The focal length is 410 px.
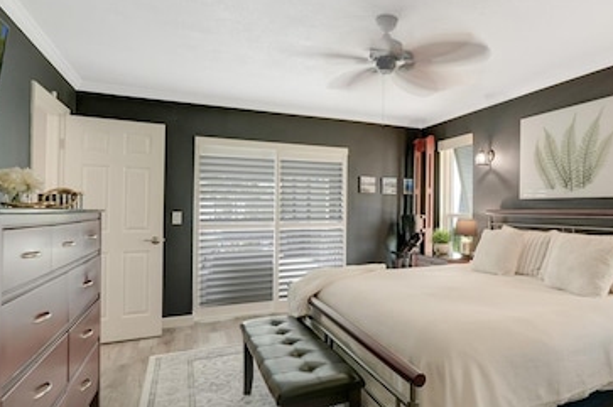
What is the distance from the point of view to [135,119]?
17.0ft

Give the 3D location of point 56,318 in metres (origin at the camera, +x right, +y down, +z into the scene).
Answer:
(-1.10, 0.54, 2.16)

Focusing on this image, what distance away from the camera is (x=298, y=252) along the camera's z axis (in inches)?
223

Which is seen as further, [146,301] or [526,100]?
[146,301]

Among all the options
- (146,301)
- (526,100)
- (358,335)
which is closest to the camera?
(358,335)

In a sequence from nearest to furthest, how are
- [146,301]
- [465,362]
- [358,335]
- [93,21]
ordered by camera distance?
[465,362], [358,335], [93,21], [146,301]

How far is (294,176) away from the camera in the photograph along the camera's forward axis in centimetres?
563

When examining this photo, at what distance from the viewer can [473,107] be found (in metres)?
4.85

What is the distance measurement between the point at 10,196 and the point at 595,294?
11.4 ft

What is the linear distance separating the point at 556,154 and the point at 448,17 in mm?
1873

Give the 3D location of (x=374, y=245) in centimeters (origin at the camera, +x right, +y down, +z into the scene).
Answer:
(105, 64, 594)

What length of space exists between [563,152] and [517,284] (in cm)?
154

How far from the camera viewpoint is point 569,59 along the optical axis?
10.8 ft

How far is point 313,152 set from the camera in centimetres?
566

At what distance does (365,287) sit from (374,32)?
1.87 meters

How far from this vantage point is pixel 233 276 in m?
5.42

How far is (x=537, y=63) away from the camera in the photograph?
11.2ft

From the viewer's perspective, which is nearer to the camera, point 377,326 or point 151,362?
point 377,326

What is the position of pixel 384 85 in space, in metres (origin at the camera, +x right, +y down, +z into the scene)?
(0.86, -1.22, 4.29)

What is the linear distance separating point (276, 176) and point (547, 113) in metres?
3.31

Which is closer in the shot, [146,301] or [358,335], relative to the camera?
[358,335]

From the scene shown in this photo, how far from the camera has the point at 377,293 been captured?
102 inches

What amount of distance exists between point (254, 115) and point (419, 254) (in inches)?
113
